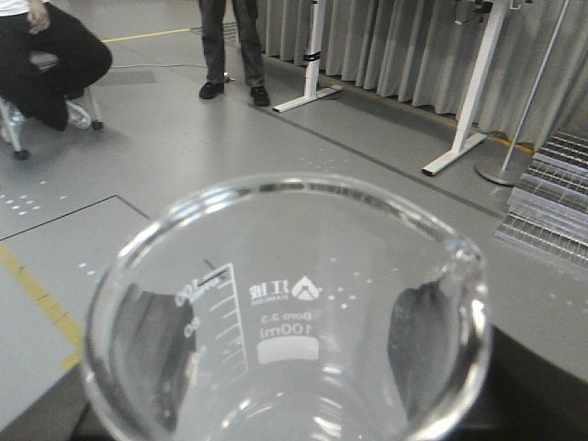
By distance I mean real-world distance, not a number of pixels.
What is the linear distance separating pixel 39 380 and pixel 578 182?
2102 millimetres

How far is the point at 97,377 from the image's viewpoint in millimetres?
81

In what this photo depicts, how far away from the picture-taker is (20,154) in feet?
6.815

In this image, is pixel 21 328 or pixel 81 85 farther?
pixel 81 85

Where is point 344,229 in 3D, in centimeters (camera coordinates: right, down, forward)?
(1.3, 0.6, 11.1)

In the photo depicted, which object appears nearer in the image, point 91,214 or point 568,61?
point 91,214

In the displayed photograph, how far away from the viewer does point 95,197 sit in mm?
1896

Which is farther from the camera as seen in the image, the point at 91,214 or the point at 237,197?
the point at 91,214

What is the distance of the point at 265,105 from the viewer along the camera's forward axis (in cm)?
287.0

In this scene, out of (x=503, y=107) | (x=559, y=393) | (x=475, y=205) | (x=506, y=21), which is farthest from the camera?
(x=503, y=107)

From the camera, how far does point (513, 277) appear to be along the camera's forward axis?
166.9 cm

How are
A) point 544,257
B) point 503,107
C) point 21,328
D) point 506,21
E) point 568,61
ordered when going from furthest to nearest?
1. point 503,107
2. point 506,21
3. point 568,61
4. point 544,257
5. point 21,328

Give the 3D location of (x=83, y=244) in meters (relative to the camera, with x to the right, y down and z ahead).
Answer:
(-0.752, 0.144, 1.637)

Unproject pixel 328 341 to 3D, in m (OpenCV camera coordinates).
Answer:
(0.009, 0.034, 0.114)

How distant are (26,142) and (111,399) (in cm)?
253.6

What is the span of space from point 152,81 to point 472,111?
205.4 centimetres

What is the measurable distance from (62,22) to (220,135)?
88.2 cm

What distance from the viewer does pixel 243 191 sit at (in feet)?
0.358

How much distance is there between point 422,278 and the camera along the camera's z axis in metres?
0.104

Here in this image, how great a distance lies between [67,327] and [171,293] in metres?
1.417

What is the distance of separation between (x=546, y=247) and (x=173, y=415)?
202.6cm

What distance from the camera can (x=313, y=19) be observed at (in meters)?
2.722

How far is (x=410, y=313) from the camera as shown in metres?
0.104
